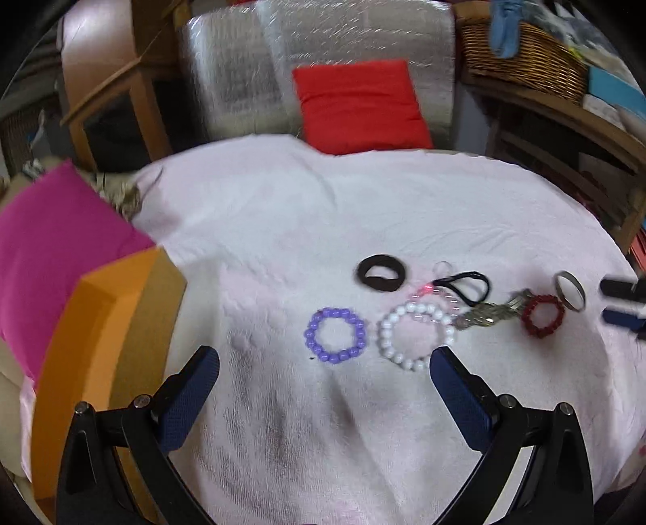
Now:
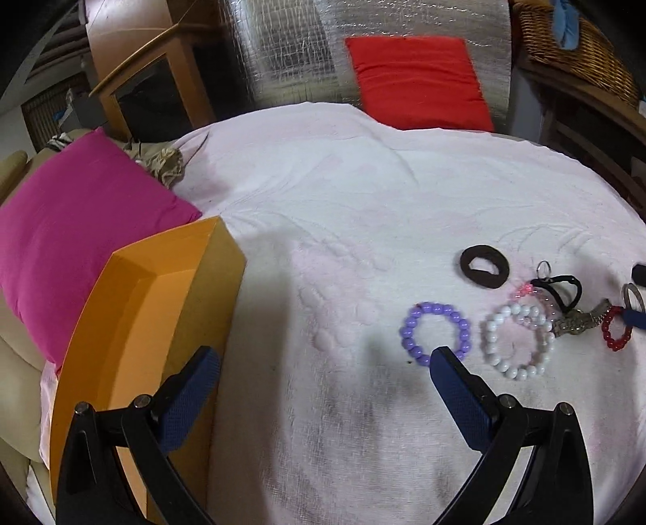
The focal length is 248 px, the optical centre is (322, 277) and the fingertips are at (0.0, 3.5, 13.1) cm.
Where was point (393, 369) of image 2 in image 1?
[297, 364]
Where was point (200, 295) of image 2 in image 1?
[146, 314]
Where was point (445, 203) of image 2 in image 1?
[358, 221]
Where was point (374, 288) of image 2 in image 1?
[284, 299]
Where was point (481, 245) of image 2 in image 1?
[378, 254]
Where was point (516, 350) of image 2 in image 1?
[413, 344]
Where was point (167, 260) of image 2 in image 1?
[124, 284]
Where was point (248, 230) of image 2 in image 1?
[189, 257]
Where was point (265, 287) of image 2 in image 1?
[199, 304]
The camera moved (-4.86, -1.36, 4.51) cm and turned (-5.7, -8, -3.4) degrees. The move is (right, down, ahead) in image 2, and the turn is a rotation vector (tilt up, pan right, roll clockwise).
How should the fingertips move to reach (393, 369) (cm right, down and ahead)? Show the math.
In image 1: (297, 364)
Lens distortion: too large to triangulate
Depth by eye ≈ 16.3 cm
Right of the camera ≈ 5.0 cm
Down from the camera ≈ 6.5 cm
From the fingertips = (right, down, depth) − fingertips = (5.0, 6.5, 16.3) − (0.0, 3.5, 13.1) = (5.0, 3.0, 3.2) cm
Between the fingers? no
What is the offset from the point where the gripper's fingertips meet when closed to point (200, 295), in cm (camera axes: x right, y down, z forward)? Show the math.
In image 1: (146, 314)
Lens distortion: too large to triangulate
Depth by eye ≈ 17.2 cm
Right of the camera ≈ -9.3 cm
Down from the camera ≈ 1.4 cm
From the fingertips = (right, down, depth) − fingertips = (-9.3, 1.4, 17.2) − (0.0, 3.5, 13.1) = (-9.3, -2.1, 4.1) cm
Between the fingers? no
